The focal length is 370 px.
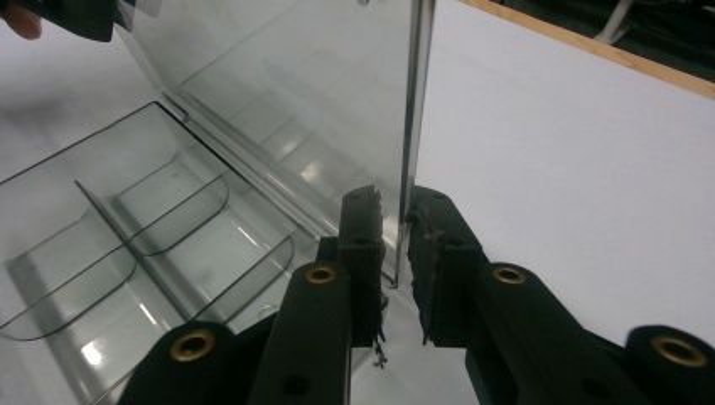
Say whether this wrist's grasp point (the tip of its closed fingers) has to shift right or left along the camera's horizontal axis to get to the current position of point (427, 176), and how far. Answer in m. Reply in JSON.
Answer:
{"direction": "right", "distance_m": 0.036}

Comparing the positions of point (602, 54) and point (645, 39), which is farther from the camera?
point (645, 39)

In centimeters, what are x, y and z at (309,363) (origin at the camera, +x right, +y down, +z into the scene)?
(-0.6, 2.2, 4.9)

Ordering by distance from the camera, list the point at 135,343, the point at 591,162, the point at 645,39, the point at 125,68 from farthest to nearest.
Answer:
the point at 645,39, the point at 125,68, the point at 591,162, the point at 135,343

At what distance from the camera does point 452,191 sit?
22.9 centimetres

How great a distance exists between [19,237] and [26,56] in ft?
0.677

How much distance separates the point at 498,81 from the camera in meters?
0.290

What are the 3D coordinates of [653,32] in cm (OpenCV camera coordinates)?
(113.4, -64.6, 139.2)

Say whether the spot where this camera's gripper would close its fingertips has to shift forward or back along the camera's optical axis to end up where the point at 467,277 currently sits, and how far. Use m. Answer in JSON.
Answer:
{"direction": "back", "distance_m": 0.037}

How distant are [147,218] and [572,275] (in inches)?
9.61

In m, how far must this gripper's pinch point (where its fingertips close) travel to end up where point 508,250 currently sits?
0.120

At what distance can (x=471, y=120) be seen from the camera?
0.870 feet

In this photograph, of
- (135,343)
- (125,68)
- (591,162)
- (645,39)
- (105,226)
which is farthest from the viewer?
(645,39)

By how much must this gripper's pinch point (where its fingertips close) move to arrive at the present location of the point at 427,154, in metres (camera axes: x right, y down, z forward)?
(0.039, -0.039, 0.135)

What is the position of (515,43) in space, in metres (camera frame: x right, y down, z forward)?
(0.140, -0.140, 0.321)

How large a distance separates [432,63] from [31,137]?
1.016 feet

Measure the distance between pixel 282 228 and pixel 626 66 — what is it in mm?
310

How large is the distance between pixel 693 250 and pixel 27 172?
35.8cm

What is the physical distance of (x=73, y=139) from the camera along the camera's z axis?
0.261 meters

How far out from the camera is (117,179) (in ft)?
0.783

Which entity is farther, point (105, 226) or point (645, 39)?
point (645, 39)

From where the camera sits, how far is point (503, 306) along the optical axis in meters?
0.063

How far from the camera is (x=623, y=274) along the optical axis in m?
0.194

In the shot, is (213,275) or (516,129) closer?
(213,275)

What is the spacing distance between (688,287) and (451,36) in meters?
0.255

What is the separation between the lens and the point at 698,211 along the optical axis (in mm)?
216

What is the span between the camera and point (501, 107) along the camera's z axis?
0.897 feet
